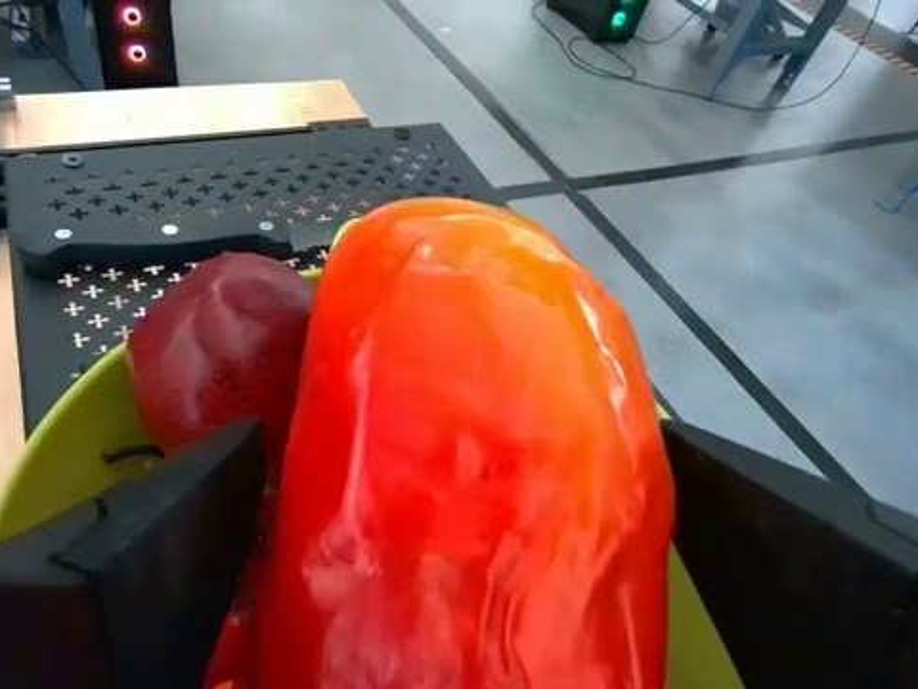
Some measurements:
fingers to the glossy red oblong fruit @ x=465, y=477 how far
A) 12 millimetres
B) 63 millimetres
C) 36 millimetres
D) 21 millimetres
C
